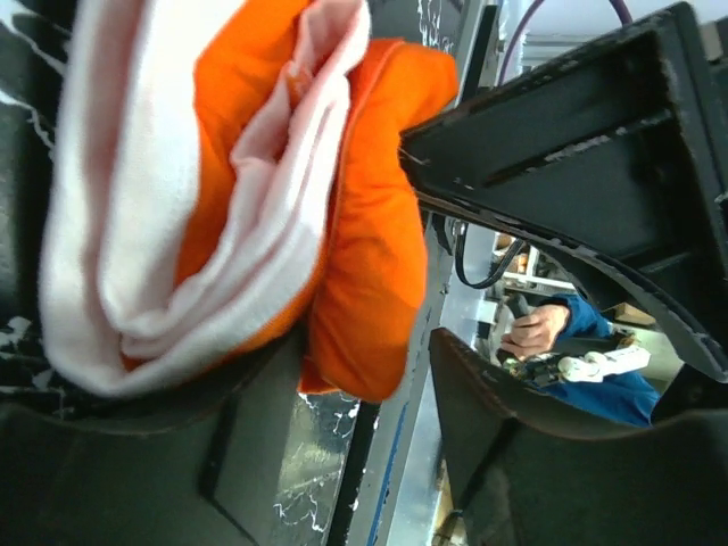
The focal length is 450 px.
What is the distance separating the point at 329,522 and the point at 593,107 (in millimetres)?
228

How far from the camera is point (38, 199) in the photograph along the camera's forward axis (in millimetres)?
70

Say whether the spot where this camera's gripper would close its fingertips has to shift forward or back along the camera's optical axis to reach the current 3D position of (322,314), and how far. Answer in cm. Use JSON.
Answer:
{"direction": "back", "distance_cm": 3.1}

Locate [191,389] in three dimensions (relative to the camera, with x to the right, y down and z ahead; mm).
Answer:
(-34, 22, 86)

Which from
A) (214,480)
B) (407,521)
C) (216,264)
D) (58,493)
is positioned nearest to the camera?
(58,493)

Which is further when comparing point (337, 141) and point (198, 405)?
point (337, 141)

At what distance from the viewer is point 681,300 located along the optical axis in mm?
127

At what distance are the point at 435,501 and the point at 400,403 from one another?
1.404 feet

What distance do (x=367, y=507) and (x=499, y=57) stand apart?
0.418 meters

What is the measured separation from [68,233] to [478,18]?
361 millimetres

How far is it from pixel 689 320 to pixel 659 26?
0.252ft

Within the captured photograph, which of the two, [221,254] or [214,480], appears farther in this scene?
[221,254]

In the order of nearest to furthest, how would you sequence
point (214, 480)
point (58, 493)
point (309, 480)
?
point (58, 493), point (214, 480), point (309, 480)

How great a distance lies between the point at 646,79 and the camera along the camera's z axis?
114mm

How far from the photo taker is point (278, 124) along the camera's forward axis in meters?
0.107

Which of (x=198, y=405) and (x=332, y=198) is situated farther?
(x=332, y=198)

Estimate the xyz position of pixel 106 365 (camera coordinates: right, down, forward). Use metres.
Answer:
(-0.050, 0.017, 0.085)

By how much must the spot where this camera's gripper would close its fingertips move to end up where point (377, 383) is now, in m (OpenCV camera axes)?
(0.005, 0.010, -0.029)

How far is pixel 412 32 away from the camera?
0.697 feet

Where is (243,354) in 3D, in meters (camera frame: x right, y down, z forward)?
(-0.029, 0.018, 0.105)

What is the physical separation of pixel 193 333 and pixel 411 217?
6.1cm

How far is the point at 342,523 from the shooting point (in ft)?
0.871

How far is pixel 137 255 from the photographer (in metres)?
0.080

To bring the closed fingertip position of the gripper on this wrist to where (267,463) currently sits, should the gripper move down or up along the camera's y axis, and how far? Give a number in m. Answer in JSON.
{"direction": "down", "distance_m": 0.025}

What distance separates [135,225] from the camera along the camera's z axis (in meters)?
0.079

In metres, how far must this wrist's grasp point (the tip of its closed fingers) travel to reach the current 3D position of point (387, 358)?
0.031

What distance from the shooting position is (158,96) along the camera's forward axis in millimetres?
76
